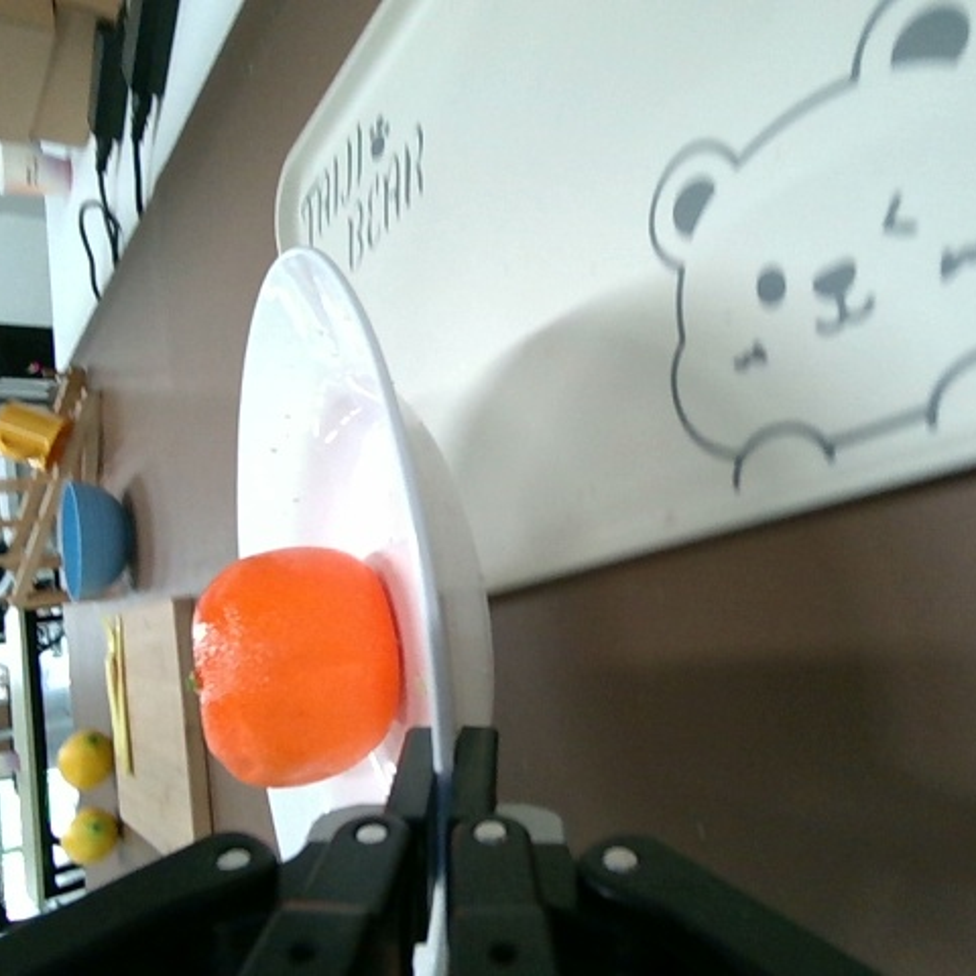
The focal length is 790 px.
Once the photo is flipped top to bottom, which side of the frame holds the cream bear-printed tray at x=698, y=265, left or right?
Right.

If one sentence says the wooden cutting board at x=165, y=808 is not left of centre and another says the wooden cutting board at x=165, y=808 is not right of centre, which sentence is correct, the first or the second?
The second.

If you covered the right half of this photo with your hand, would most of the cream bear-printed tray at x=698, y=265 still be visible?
No.

